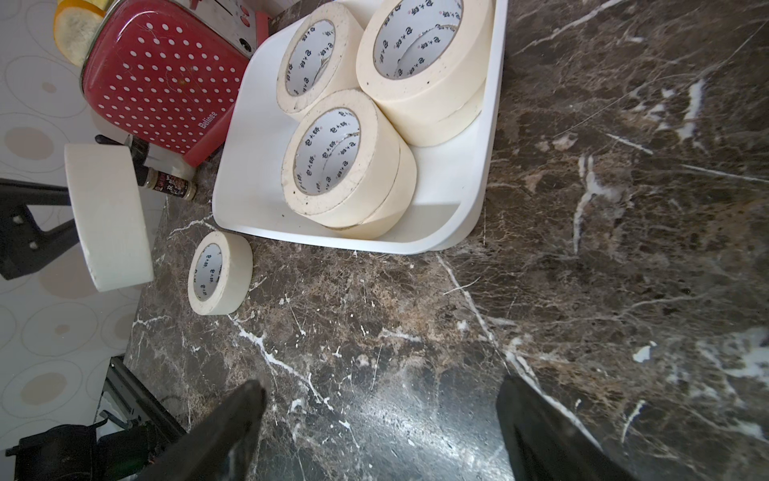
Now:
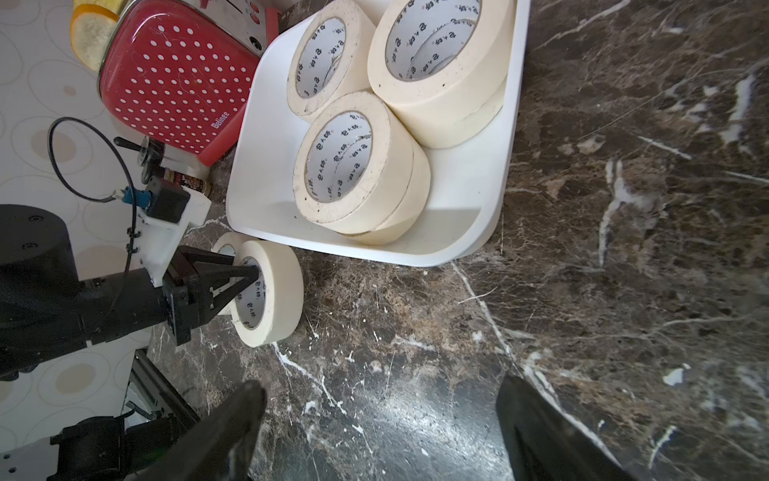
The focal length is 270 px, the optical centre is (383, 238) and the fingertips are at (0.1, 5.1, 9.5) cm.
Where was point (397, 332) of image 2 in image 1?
[384, 326]
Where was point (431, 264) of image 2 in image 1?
[416, 251]
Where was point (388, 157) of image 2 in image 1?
[375, 151]
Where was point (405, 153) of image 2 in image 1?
[392, 148]
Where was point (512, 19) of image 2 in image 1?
[491, 23]
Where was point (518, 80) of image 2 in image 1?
[497, 79]
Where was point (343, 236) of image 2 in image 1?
[331, 230]
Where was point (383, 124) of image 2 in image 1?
[371, 119]
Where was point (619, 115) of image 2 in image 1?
[590, 115]
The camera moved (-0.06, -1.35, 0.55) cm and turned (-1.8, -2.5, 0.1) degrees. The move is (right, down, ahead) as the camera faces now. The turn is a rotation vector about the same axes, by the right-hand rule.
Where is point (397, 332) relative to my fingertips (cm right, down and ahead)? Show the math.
Same point in image 1: (384, 326)
Lens distortion: small
With the camera's turn undone = (384, 326) rotated by (1.8, 2.5, -0.1) degrees = (396, 317)
Parallax in y = 317 − 332 = -15 px
Pixels from centre = 317 − 238 = 79 px
Depth = (focal length × move down − pixels from centre × move ahead) ÷ parallax = (270 × (-1.35) − 79 × 0.55) ÷ (-15) = (-364.5 − 43.45) ÷ (-15) = -407.95 ÷ (-15) = 27.2 cm
Right of the camera ≈ 1.4 cm
Down from the camera ≈ 8.8 cm
Offset = (right, down, depth) − fingertips = (1.4, 8.8, 27.2) − (0.1, 5.1, 9.5) = (1.3, 3.7, 17.7) cm
Between the fingers? no
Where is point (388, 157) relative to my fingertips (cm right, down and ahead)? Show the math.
Same point in image 1: (375, 151)
Lens distortion: small
With the camera's turn undone = (375, 151) rotated by (1.8, 2.5, -0.1) degrees = (387, 142)
Parallax in y = 142 − 157 = -15 px
Pixels from centre = 142 − 238 = -96 px
Depth = (focal length × move down − pixels from centre × move ahead) ÷ parallax = (270 × (-1.35) − (-96) × 0.55) ÷ (-15) = (-364.5 − (-52.8)) ÷ (-15) = -311.7 ÷ (-15) = 20.8 cm
Right of the camera ≈ 0.4 cm
Down from the camera ≈ -5.8 cm
Offset = (right, down, depth) − fingertips = (0.4, -5.8, 20.8) − (0.1, 5.1, 9.5) = (0.3, -10.9, 11.3) cm
Between the fingers? no
